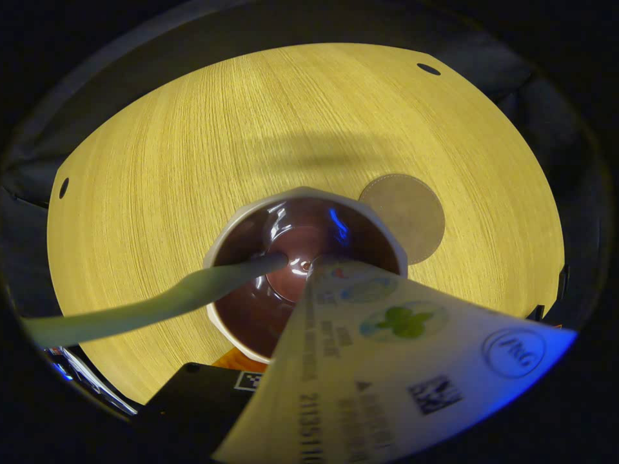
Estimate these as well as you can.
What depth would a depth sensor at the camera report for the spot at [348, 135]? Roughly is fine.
Maybe 8 in.
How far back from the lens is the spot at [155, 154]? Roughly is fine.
Its depth is about 8 in.
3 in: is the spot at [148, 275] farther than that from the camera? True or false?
True
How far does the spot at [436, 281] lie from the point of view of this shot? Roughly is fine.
8 in or so.
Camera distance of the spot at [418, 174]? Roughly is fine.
Around 8 in.
